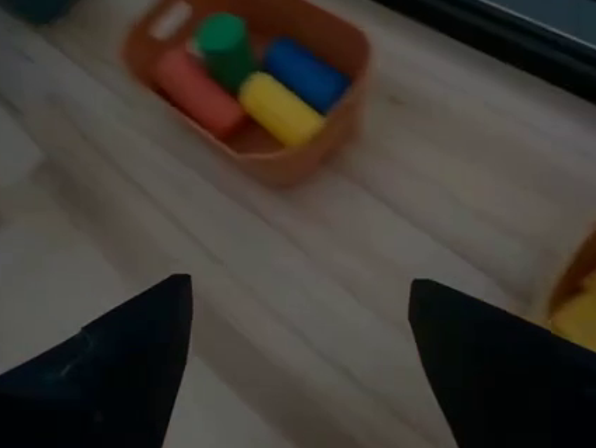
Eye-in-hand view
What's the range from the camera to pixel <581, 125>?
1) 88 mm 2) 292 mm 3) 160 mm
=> 2
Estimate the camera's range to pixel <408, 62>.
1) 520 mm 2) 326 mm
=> 2
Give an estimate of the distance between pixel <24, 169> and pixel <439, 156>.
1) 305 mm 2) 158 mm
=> 1
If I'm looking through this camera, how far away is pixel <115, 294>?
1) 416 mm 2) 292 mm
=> 2
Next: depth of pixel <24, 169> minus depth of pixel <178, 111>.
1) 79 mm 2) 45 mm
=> 2
